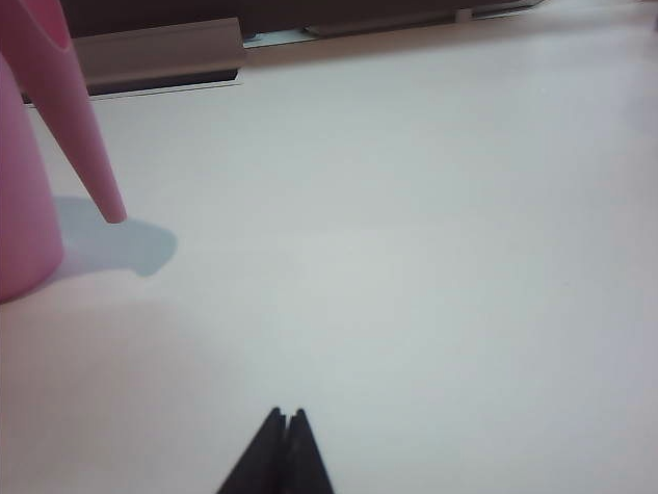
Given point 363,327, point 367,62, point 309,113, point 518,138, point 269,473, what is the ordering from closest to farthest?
point 269,473
point 363,327
point 518,138
point 309,113
point 367,62

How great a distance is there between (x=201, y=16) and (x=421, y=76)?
0.353m

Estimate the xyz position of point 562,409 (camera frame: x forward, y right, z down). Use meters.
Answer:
(0.217, 0.107, 0.074)

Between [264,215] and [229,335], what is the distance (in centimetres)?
12.1

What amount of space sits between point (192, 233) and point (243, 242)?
4.6 cm

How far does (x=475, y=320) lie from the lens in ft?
0.864

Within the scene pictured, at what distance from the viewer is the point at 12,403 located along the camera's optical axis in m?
0.259

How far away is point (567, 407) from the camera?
0.218 m

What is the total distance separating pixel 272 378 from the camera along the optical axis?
0.821ft

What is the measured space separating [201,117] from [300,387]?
0.396 metres

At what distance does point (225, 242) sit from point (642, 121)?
373mm

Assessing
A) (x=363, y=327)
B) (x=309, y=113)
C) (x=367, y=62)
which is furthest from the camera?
(x=367, y=62)

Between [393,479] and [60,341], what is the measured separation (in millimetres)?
215

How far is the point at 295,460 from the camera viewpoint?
0.081 m

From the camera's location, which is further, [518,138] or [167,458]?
[518,138]

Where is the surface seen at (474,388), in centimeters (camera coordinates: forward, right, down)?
(23.1, 7.1, 6.9)

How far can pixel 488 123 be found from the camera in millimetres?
445

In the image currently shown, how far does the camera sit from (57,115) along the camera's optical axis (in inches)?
9.55

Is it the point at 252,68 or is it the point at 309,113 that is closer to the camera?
the point at 309,113

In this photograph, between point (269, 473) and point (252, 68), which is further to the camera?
point (252, 68)

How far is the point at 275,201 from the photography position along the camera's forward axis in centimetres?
38.6

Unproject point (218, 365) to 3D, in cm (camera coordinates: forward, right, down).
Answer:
(26.1, -6.1, 6.5)

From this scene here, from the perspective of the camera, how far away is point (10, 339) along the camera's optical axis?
298 millimetres
